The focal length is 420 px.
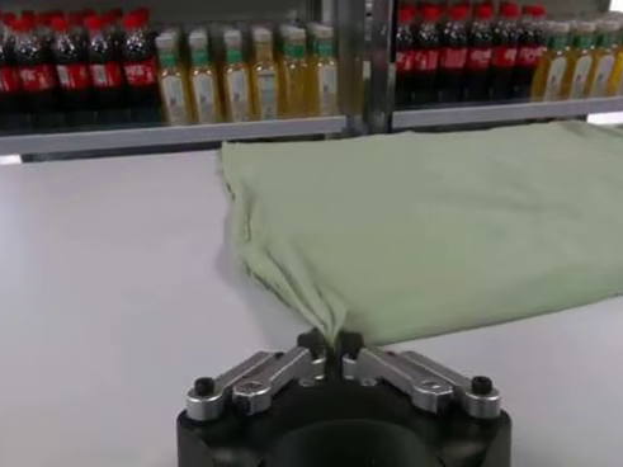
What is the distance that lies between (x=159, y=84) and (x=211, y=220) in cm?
71.1

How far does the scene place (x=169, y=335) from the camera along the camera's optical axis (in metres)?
0.24

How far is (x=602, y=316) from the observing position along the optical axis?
25.7cm

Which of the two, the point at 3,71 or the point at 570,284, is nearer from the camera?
the point at 570,284

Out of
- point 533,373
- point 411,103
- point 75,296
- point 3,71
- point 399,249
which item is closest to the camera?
point 533,373

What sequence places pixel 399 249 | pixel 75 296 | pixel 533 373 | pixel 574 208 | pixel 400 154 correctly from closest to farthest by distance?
pixel 533 373 → pixel 75 296 → pixel 399 249 → pixel 574 208 → pixel 400 154

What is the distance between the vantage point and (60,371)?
217 mm

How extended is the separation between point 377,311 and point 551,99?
44.69 inches

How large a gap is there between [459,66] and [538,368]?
1002 mm

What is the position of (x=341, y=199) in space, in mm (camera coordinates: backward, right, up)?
(-407, 29, 32)

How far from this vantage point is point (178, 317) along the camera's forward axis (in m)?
0.26

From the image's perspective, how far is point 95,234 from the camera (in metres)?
0.35

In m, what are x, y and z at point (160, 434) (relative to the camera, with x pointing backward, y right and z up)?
(-0.184, -0.068, -0.090)

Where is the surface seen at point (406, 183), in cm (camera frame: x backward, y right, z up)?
(-44.1, 9.9, 5.2)

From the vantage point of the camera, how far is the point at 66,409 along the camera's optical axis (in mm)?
196

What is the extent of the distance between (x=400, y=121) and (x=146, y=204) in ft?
2.62

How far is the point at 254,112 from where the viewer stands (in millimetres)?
1012

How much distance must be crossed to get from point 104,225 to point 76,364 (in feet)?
0.57

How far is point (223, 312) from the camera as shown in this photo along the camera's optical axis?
260 mm

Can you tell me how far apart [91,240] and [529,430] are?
33.0 centimetres

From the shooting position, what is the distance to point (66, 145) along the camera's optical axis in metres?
0.94

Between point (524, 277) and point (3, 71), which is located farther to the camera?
point (3, 71)

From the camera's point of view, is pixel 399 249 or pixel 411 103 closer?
pixel 399 249
